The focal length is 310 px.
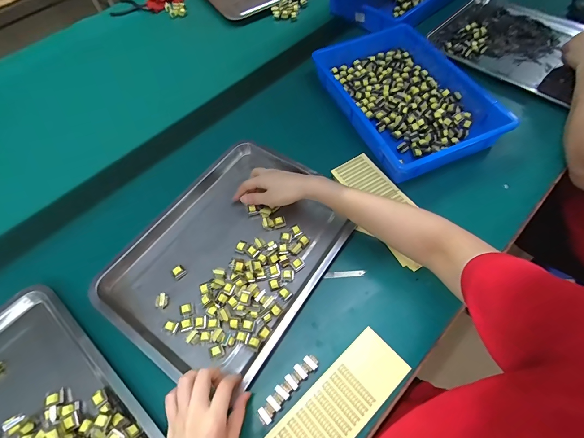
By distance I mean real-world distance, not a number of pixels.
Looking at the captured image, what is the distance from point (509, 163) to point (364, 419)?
20.87 inches

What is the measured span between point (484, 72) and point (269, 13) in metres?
0.561

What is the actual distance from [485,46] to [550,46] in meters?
0.130

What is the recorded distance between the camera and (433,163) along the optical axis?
0.567m

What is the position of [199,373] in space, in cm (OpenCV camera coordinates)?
(-10.6, 17.8, 35.7)

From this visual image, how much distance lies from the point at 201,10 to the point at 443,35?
2.114 ft

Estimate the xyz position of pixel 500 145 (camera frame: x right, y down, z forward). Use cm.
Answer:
(38.8, -13.7, 57.6)

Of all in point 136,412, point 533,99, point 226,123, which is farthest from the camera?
point 226,123

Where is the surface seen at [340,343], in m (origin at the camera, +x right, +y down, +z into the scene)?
(0.069, 0.177, 0.440)

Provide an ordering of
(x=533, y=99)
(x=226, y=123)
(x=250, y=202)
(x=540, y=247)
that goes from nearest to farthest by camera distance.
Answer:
(x=250, y=202) < (x=533, y=99) < (x=540, y=247) < (x=226, y=123)

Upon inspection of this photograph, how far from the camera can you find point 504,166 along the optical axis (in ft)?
2.007

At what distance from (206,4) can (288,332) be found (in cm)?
92.0

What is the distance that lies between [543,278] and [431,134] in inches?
14.19

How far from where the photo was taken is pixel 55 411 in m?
0.401

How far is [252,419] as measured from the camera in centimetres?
39.6

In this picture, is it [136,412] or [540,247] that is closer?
[136,412]

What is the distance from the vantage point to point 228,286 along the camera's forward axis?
474 millimetres

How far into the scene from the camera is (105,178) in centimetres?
71.0

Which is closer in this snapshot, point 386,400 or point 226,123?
point 386,400

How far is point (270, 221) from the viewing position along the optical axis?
526mm

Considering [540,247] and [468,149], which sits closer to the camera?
[468,149]

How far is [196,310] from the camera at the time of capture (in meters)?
0.474

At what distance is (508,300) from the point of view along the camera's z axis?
275 mm
